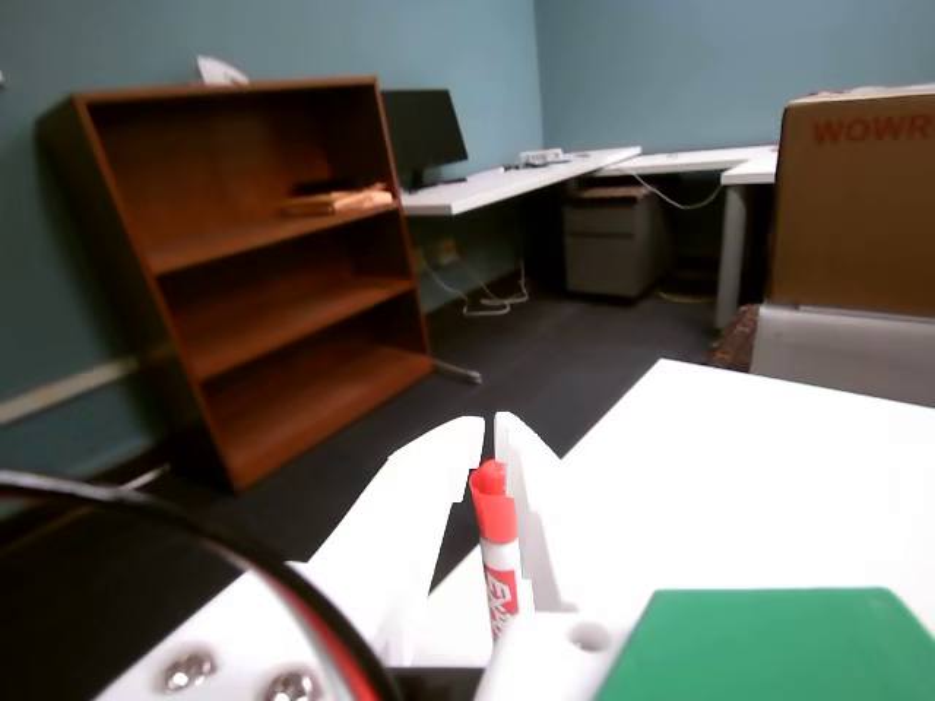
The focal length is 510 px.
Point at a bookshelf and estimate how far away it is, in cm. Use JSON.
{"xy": [263, 263], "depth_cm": 159.7}
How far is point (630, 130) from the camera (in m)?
2.28
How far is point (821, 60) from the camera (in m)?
1.77
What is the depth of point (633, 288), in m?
2.10
